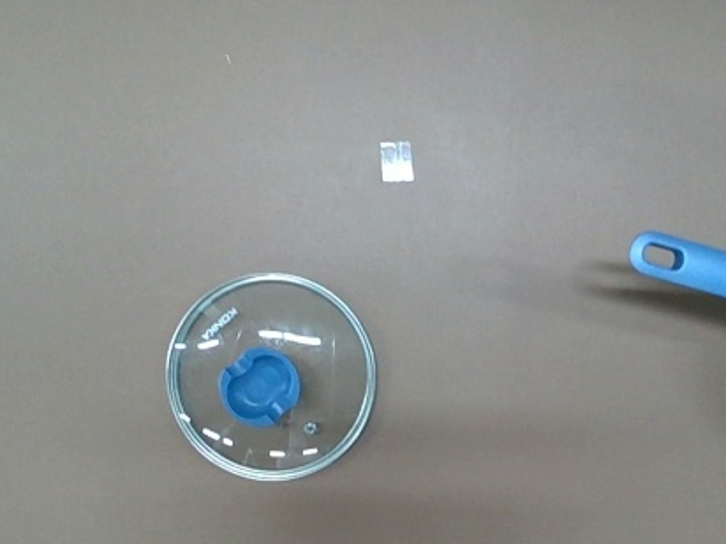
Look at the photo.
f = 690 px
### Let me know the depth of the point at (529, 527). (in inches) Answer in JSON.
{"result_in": 21.7}

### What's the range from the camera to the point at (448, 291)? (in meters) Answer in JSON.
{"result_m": 0.555}

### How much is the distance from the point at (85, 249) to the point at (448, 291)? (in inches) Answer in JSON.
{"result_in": 11.8}

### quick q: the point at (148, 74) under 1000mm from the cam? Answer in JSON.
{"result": true}

